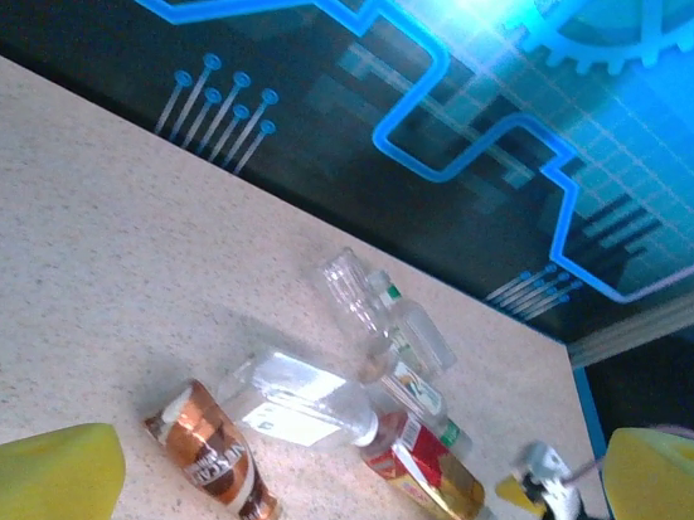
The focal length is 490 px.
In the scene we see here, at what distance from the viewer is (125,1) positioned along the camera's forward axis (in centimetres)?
50.6

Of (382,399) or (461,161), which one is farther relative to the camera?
(461,161)

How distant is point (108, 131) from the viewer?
0.58m

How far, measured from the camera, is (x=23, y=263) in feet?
1.46

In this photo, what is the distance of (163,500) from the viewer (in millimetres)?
412

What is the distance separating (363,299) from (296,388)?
17.7 cm

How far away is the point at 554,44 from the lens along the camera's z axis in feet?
1.73

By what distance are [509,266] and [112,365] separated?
0.62 meters

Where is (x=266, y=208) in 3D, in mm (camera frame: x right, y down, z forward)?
(-109, -70, 668)

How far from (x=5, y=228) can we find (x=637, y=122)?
27.59 inches

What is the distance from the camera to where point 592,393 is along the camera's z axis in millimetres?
959

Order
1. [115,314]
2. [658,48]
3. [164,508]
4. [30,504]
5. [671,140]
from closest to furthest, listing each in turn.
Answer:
[30,504]
[164,508]
[115,314]
[658,48]
[671,140]

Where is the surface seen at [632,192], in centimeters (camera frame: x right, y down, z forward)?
(40.4, -9.6, 68.4)

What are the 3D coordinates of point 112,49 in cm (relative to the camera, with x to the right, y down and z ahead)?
(-25.9, -23.3, 54.7)

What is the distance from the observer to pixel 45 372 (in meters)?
0.41

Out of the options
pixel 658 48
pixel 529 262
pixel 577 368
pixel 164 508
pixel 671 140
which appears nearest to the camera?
pixel 164 508

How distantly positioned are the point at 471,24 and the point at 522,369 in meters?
0.57

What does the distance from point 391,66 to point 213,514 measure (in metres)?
0.49

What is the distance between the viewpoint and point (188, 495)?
0.43 m

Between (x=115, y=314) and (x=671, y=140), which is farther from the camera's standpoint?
(x=671, y=140)

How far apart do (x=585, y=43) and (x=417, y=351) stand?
1.330 ft

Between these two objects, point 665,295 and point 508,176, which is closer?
point 508,176

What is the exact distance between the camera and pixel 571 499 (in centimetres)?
45.5
